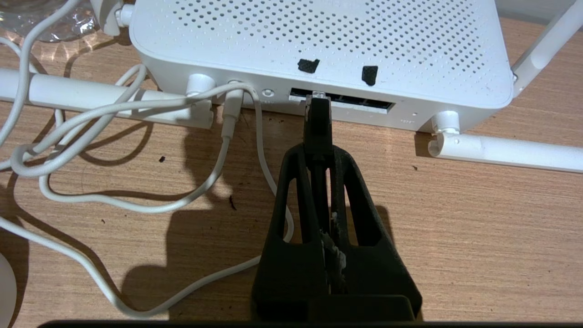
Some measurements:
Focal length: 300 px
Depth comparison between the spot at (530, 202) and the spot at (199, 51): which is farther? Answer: spot at (530, 202)
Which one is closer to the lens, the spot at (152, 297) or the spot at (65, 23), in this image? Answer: spot at (152, 297)
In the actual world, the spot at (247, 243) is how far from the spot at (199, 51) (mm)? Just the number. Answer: 94
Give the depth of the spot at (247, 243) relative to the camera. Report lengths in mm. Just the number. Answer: 144
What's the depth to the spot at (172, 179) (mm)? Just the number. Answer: 150
